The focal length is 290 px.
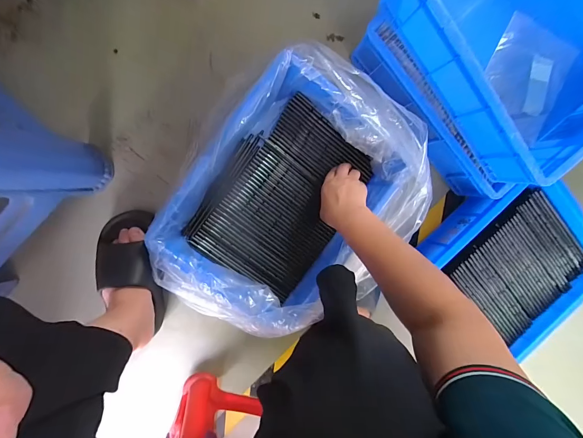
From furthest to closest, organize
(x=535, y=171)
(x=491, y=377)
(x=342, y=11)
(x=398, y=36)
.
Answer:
(x=342, y=11), (x=398, y=36), (x=535, y=171), (x=491, y=377)

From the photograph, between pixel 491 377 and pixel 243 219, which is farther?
pixel 243 219

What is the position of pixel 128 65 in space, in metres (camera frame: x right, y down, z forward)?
(-0.311, -0.293, 0.567)

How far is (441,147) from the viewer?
1.985ft

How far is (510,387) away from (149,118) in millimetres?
663

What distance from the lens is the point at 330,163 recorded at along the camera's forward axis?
0.60 metres

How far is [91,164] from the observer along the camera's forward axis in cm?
54.6

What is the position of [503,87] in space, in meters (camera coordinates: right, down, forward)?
(0.401, -0.248, 0.553)

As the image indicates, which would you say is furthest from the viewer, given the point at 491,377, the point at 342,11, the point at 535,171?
the point at 342,11

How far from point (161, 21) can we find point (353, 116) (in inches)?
16.28

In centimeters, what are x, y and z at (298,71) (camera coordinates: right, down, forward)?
(1.3, -25.1, 50.3)

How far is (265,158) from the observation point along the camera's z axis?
0.59 meters

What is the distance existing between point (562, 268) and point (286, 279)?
0.63 metres

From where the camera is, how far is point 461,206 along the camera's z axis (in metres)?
0.68

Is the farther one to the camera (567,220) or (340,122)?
(567,220)

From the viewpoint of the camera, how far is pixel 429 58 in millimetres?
504

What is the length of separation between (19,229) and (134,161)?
213mm

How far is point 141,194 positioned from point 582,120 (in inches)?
33.52

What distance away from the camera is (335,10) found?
1.956 feet

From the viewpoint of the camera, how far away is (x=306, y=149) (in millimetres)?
599

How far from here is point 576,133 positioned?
0.52 metres

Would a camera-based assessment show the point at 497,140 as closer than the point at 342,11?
Yes

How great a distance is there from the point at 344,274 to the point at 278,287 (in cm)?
26.6
